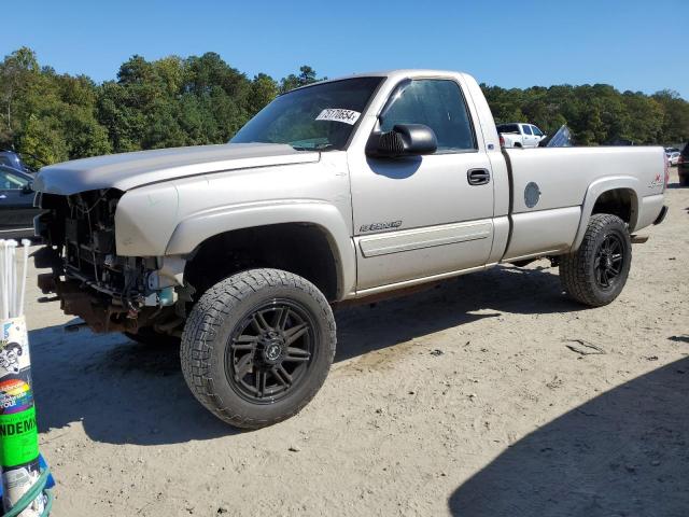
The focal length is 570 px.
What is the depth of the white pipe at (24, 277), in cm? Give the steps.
Edges: (26, 239), (21, 315)
Real size ≈ 29.9 cm
Size in pixels = √((26 - 21)² + (315 - 239)²) = 76 px
Depth = focal length × real size / size in pixels = 570 × 29.9 / 76 = 224.2 cm
